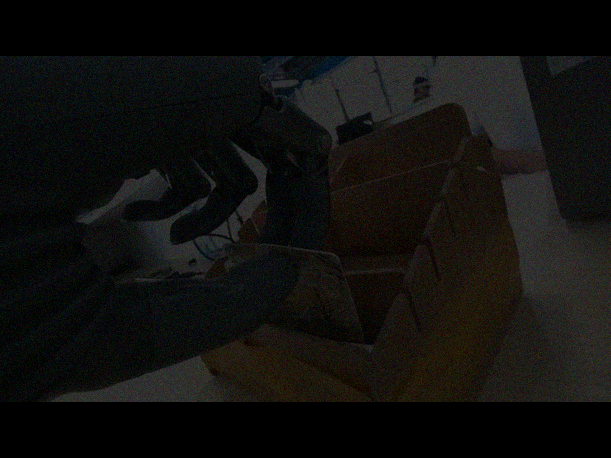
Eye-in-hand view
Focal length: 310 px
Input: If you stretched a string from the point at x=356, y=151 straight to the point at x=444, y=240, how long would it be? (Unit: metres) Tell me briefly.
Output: That's roughly 0.140 meters.
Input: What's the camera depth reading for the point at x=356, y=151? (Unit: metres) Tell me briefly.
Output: 0.255 meters or so.
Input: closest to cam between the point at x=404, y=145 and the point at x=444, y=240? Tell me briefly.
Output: The nearer one is the point at x=444, y=240.
